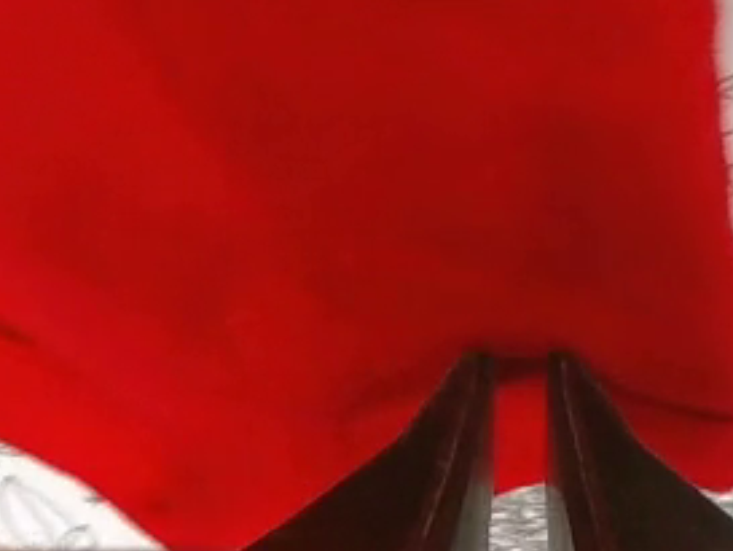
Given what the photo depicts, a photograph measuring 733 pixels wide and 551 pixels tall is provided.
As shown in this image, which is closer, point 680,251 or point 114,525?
point 680,251

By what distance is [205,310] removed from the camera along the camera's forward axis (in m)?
0.164

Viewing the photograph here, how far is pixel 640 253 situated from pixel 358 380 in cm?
5.1

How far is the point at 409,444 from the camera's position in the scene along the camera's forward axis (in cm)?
11.0

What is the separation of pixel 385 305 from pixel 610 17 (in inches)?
2.20

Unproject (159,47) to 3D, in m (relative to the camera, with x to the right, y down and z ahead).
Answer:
(-0.026, -0.029, 0.137)

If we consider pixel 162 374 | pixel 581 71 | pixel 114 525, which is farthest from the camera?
pixel 114 525

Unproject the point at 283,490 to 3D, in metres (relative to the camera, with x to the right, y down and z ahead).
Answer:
(-0.014, 0.037, 0.186)

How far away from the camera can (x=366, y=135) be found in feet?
0.456

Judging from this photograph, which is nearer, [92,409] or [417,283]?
[417,283]

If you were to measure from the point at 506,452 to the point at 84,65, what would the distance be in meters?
0.085

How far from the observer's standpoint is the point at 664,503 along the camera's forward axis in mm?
89

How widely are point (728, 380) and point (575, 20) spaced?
2.45 inches

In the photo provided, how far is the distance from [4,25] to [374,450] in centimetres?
7.5

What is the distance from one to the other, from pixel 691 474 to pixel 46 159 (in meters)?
0.106

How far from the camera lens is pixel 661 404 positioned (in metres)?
0.157

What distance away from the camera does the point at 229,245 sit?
0.511 ft

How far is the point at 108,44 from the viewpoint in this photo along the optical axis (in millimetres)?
138

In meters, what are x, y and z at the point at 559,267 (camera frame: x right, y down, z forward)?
(0.027, -0.001, 0.145)

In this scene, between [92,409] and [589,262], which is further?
[92,409]

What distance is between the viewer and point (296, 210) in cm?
14.9

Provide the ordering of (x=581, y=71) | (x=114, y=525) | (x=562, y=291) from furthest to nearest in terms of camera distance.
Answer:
(x=114, y=525) → (x=562, y=291) → (x=581, y=71)

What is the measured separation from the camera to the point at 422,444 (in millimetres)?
110
